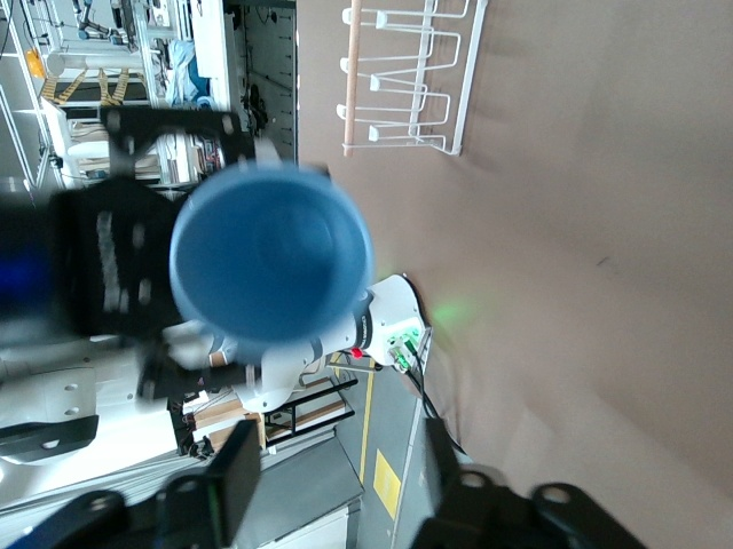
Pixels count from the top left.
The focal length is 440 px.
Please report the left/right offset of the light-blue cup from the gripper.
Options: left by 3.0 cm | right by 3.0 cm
left by 3.0 cm
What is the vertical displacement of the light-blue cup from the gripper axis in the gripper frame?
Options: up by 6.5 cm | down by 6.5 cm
up by 6.5 cm
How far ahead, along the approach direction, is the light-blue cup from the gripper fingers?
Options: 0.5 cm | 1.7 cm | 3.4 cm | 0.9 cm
3.4 cm
